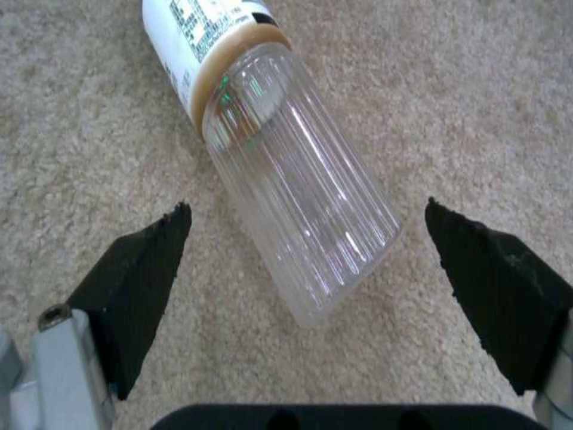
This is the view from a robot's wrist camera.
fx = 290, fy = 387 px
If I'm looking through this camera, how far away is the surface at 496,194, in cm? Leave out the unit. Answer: 17.1
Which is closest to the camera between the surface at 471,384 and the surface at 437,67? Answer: surface at 471,384
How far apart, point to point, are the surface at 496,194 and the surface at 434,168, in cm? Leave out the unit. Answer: 4.0
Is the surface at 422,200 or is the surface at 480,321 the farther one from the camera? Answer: surface at 422,200
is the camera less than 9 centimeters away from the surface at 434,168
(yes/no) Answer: No.
